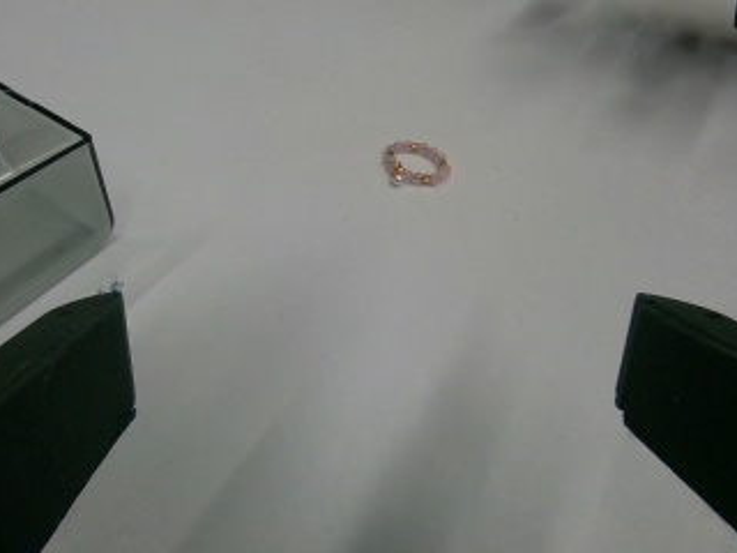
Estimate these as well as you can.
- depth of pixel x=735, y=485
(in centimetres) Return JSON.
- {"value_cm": 7.0}
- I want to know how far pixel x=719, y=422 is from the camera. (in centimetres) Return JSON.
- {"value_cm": 7.2}
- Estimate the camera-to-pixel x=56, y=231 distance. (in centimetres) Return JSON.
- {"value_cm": 13.8}
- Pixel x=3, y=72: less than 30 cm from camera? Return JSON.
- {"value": true}
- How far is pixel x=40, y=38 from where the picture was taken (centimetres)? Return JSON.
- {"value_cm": 23.9}
